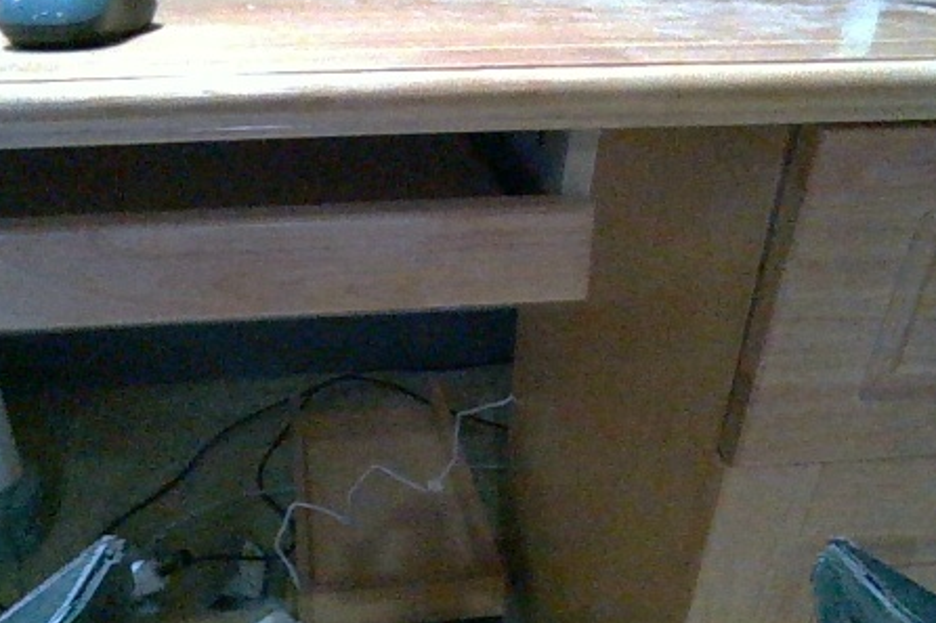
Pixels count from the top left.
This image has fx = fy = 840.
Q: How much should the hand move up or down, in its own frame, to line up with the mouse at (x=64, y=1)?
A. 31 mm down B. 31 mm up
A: B
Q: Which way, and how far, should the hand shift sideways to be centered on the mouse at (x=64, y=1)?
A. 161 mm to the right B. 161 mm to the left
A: B
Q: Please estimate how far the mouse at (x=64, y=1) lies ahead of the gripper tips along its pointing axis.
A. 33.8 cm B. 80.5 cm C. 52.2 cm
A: A
